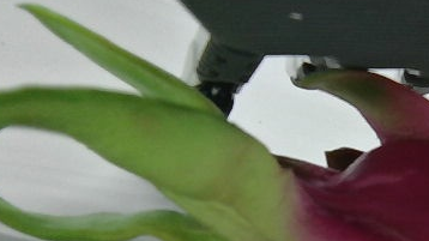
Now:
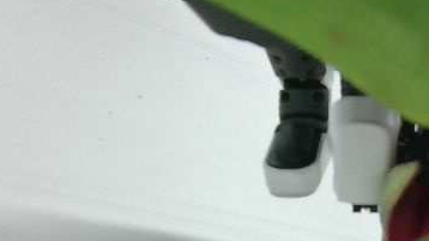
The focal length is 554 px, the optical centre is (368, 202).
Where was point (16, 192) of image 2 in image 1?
[115, 195]
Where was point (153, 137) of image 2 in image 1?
hidden
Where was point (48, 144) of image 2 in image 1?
hidden
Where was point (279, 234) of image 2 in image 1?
hidden
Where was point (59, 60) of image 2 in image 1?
hidden
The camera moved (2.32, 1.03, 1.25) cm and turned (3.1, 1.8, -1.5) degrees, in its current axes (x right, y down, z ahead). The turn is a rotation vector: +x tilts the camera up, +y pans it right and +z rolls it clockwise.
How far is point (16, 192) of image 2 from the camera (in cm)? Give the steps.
Match in image 1: (115, 195)
Lens distortion: small
Without the rotation = (115, 195) rotated by (-3.1, -1.8, 1.5) degrees = (93, 218)
Parallax in x = 93 − 16 = 77 px
Pixels from centre = 93 − 368 = -275 px
Depth = (focal length × move right − pixels from centre × move ahead) ÷ parallax = (554 × 2.32 − (-275) × 1.25) ÷ 77 = (1285.28 − (-343.75)) ÷ 77 = 1629.03 ÷ 77 = 21.2 cm
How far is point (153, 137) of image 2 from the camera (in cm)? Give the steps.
Match in image 1: hidden, so can't triangulate
Estimated depth ≈ 30.0 cm
